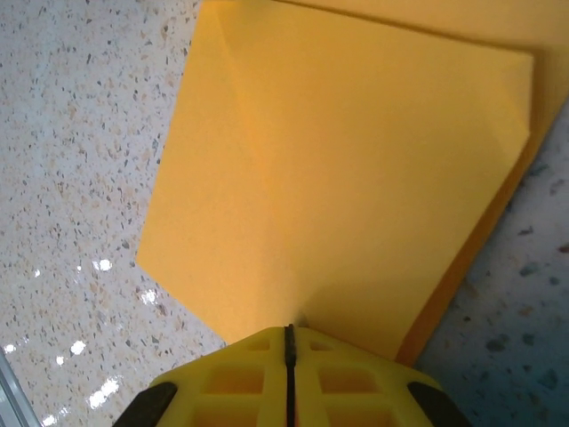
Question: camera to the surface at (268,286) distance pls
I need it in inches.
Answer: 3.8in

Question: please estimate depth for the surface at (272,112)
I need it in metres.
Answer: 0.091m

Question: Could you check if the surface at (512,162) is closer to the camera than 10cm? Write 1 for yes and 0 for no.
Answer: 1

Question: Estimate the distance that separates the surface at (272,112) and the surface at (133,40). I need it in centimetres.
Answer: 7.1cm

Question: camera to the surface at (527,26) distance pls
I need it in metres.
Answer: 0.061m

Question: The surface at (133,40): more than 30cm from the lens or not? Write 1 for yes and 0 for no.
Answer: 0

